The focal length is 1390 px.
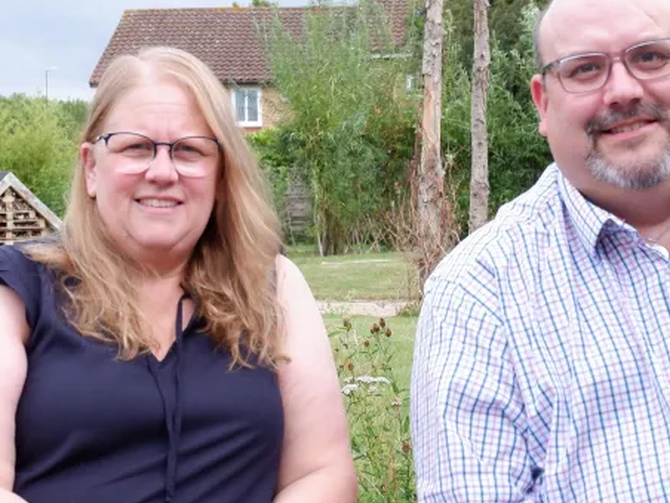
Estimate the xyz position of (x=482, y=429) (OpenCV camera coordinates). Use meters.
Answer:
(0.22, 0.27, 2.10)

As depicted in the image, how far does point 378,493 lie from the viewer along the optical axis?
11.9 ft

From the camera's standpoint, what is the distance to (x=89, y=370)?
2212mm

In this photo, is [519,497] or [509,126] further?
[509,126]

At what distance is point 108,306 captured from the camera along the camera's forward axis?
228 centimetres

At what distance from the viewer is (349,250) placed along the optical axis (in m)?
24.6

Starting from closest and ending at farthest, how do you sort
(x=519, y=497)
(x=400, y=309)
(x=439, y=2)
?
1. (x=519, y=497)
2. (x=439, y=2)
3. (x=400, y=309)

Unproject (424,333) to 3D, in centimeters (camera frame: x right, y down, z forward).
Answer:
(15, 13, 226)

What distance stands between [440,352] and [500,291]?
0.14m

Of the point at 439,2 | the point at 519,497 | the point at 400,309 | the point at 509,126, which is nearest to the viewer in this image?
the point at 519,497

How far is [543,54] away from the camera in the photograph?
2403 millimetres

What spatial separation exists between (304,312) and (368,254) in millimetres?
20879

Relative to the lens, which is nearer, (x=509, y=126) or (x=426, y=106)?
(x=426, y=106)

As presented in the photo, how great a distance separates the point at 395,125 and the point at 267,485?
21.9m

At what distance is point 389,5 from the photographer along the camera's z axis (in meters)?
35.6

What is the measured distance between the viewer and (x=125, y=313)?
228 cm

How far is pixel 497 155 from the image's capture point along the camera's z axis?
75.0 feet

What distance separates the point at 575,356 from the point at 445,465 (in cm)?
27

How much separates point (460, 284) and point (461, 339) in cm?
11

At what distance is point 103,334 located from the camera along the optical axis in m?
2.27

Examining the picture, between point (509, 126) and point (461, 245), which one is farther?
point (509, 126)

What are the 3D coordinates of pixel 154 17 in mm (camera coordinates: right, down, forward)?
(-5557, -7220, 43718)

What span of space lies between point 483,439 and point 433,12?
7.73 m
